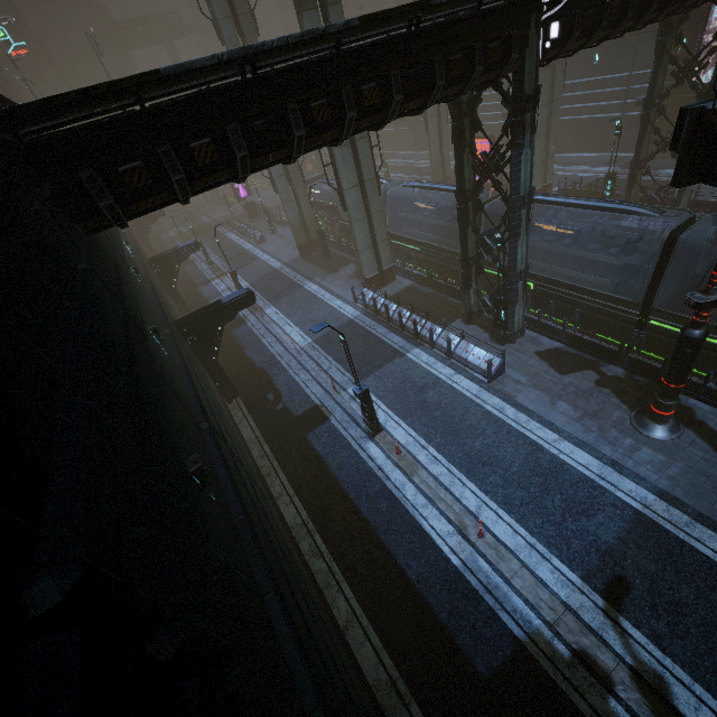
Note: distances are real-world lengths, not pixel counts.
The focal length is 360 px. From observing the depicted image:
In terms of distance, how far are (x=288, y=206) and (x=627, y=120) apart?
98.0ft

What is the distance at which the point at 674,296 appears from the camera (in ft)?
45.7

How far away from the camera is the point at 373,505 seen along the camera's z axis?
40.2 feet

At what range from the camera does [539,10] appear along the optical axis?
394 inches

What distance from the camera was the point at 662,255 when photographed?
12766mm

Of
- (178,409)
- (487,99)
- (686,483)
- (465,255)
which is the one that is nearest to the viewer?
(178,409)

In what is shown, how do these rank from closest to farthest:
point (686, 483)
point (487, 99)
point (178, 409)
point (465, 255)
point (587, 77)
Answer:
1. point (178, 409)
2. point (686, 483)
3. point (465, 255)
4. point (587, 77)
5. point (487, 99)

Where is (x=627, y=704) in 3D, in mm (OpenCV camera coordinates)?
(5663, 7264, 7535)

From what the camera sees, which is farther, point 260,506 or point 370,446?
point 370,446

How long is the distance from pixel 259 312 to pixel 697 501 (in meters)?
23.7

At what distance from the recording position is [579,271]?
15.8 m

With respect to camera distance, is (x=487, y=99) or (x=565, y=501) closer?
(x=565, y=501)

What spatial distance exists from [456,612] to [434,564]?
128 cm

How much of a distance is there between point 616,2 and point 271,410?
1894cm

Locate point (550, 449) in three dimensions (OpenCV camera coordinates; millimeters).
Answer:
(6582, 3128, 12281)

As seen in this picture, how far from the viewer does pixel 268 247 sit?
35.8 metres

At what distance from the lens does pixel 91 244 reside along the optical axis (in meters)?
7.33

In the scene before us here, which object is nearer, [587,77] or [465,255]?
[465,255]

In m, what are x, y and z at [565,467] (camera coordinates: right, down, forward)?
(6.74, 3.56, 11.69)

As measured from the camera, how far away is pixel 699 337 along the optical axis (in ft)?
31.3

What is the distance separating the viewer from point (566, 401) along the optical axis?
13.6 m

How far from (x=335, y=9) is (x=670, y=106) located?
1128 inches

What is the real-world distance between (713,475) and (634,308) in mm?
6457
